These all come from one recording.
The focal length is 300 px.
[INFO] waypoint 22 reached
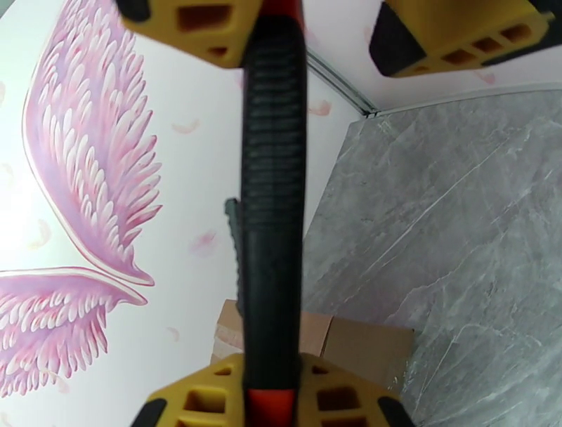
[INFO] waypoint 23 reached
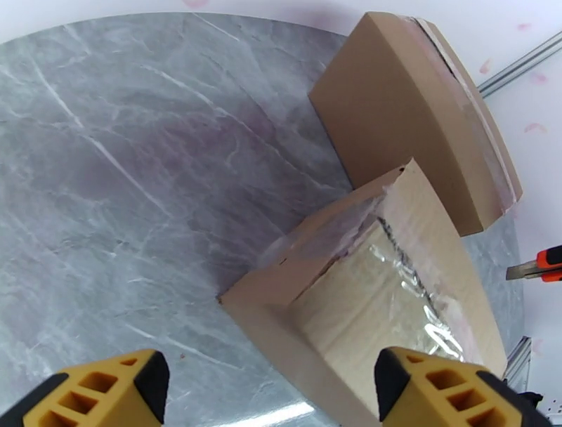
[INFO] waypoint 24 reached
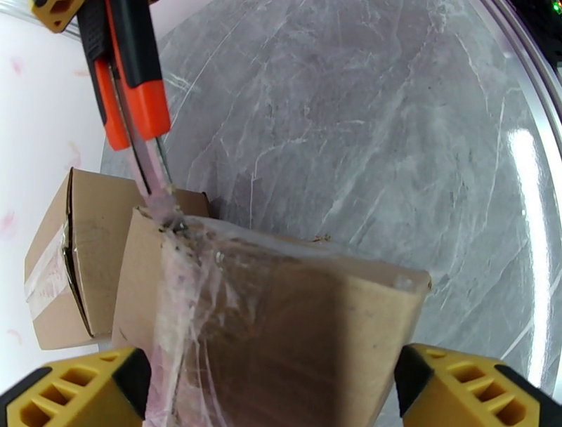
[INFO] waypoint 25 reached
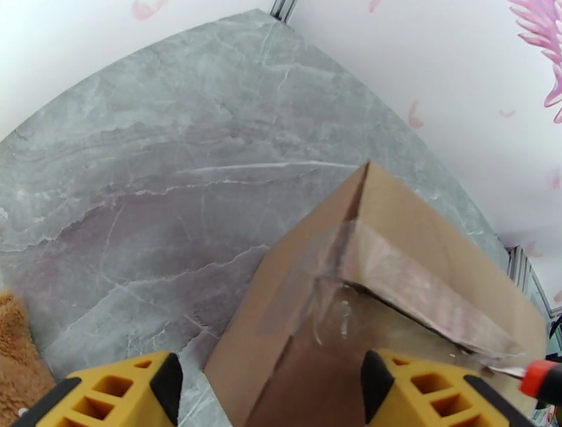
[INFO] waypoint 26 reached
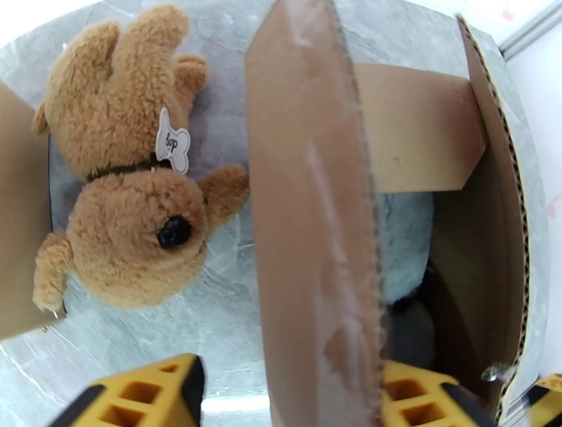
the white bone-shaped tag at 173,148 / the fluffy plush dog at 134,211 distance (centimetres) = 6.1
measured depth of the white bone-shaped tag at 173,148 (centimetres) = 19.5
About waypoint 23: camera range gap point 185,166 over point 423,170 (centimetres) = 4.1
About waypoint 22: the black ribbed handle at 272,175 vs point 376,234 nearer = black ribbed handle at 272,175
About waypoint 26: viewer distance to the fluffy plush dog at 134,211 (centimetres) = 15.4
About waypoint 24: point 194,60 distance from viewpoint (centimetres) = 41.2
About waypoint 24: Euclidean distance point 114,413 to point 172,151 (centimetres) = 38.0
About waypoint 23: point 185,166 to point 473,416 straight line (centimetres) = 30.0
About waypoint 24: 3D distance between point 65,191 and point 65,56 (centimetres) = 55.8
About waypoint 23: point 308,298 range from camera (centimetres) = 12.9
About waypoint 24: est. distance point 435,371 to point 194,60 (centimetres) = 49.0
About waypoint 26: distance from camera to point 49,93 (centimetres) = 16.2
